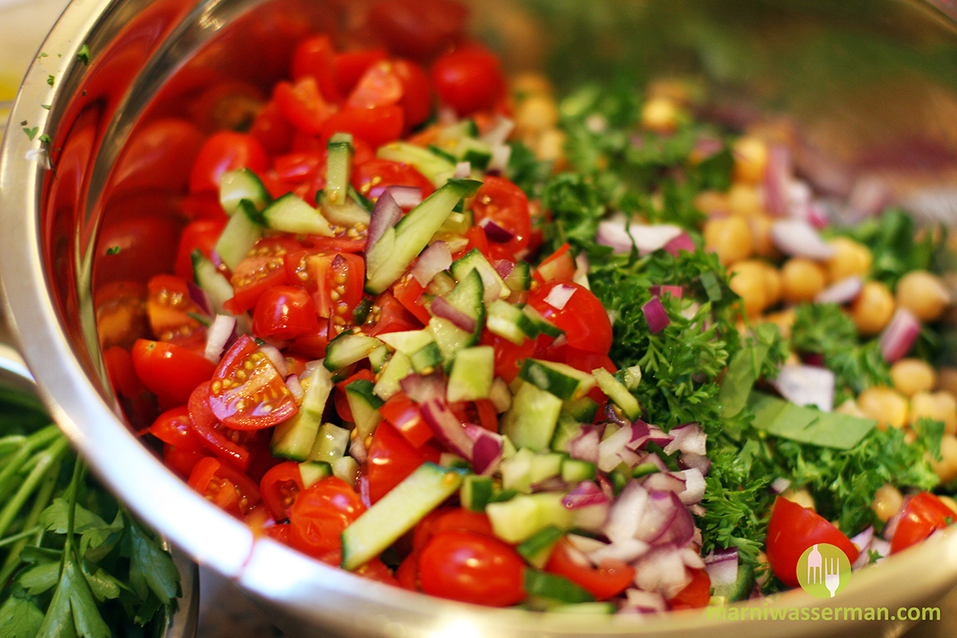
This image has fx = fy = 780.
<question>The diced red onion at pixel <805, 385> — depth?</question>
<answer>About 0.199 m.</answer>
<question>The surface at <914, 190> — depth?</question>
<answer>About 0.232 m.</answer>
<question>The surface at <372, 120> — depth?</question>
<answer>About 0.201 m.</answer>
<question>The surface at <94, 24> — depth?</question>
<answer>About 0.166 m.</answer>
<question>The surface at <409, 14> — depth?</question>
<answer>About 0.222 m.</answer>
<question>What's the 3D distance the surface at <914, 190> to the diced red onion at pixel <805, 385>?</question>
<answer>About 0.080 m.</answer>
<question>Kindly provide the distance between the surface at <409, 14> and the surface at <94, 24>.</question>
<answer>About 0.087 m.</answer>
